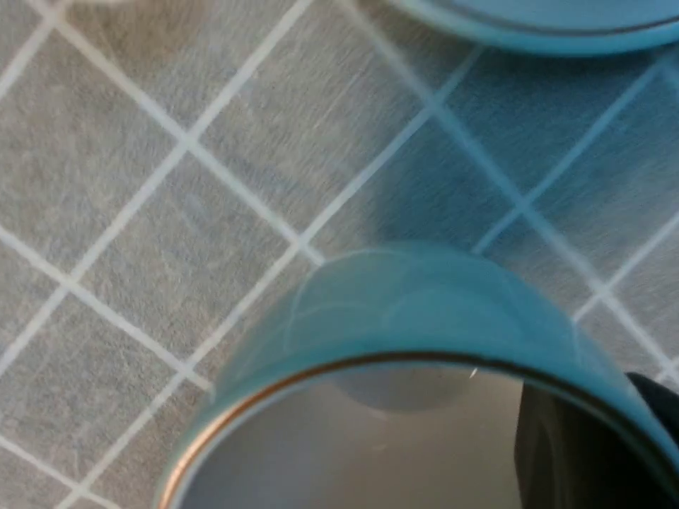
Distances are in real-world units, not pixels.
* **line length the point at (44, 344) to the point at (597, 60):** 16.5 cm
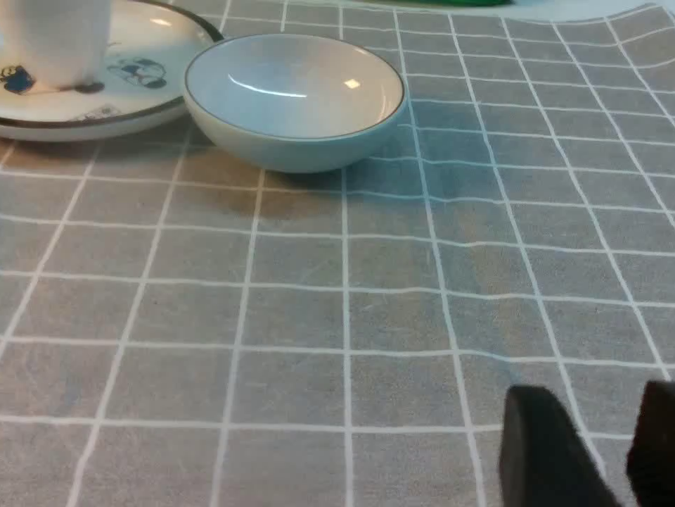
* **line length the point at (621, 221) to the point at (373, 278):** 15.0 cm
